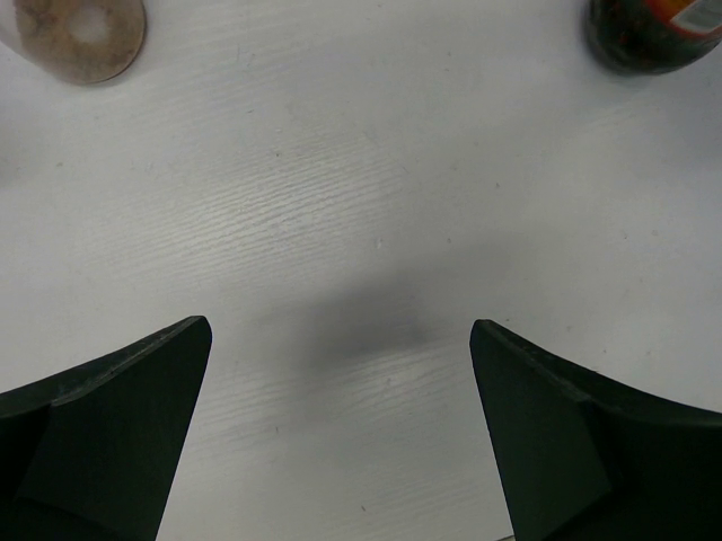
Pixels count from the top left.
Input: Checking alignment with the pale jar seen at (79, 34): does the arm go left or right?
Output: Left.
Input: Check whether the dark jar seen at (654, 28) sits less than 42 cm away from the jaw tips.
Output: Yes.
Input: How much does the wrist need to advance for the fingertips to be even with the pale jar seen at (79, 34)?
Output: 13.8 cm.
